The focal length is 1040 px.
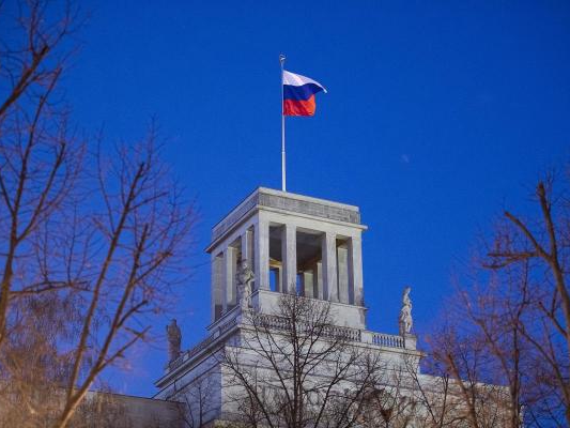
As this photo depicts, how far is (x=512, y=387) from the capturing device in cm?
2537

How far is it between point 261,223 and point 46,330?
29.3 m

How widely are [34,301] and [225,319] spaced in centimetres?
3030

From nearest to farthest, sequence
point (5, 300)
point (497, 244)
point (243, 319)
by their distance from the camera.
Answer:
point (5, 300)
point (497, 244)
point (243, 319)

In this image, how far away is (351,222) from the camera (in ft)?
226

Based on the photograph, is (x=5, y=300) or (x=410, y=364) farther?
(x=410, y=364)

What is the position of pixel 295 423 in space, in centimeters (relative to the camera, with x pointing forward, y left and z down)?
(3597, -37, 722)

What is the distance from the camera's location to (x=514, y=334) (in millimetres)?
24589

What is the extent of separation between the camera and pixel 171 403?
58.1m

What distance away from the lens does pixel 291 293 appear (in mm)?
51343

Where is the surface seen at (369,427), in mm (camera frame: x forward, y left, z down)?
(42291, -3430, 8662)

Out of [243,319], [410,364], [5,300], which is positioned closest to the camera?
[5,300]

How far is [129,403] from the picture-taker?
55400 mm

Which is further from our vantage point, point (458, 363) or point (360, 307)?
point (360, 307)

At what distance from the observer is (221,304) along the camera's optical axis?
69.3 meters

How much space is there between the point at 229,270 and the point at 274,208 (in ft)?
19.1

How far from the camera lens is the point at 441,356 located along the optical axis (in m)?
28.5

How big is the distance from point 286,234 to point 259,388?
1314 cm

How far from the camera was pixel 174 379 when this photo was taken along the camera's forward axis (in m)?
64.1

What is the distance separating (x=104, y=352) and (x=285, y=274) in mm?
48883

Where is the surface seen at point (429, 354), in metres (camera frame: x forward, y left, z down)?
(30.88, -4.28, 4.17)

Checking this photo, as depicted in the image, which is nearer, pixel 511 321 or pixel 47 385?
pixel 511 321

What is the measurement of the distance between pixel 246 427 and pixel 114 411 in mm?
6699
